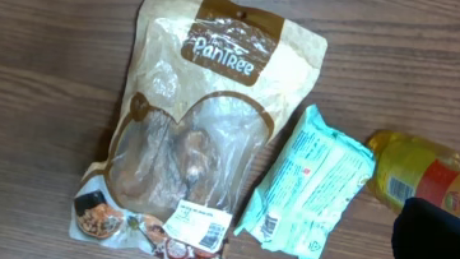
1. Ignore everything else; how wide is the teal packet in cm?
7.1 cm
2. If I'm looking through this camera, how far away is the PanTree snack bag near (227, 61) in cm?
33.2 cm
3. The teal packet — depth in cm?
33.6 cm
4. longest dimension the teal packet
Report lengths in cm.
11.5 cm
